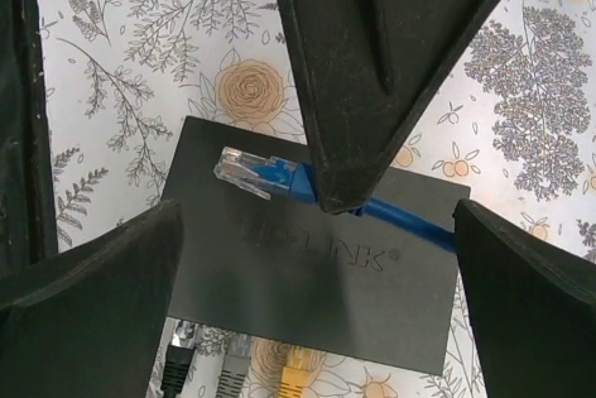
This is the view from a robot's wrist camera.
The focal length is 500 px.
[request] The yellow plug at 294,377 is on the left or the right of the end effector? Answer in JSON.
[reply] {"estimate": "left"}
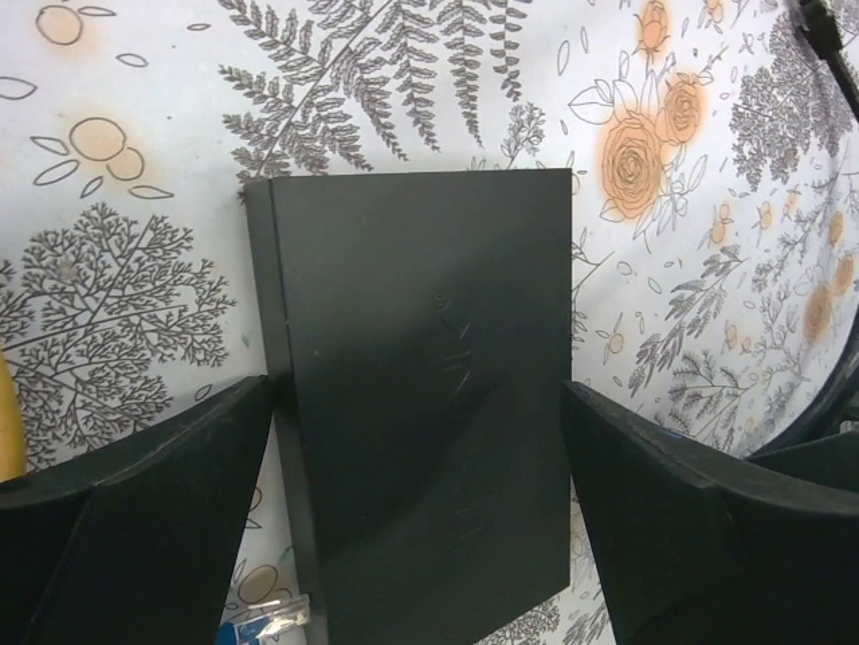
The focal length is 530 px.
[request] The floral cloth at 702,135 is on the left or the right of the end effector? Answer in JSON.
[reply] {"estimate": "right"}
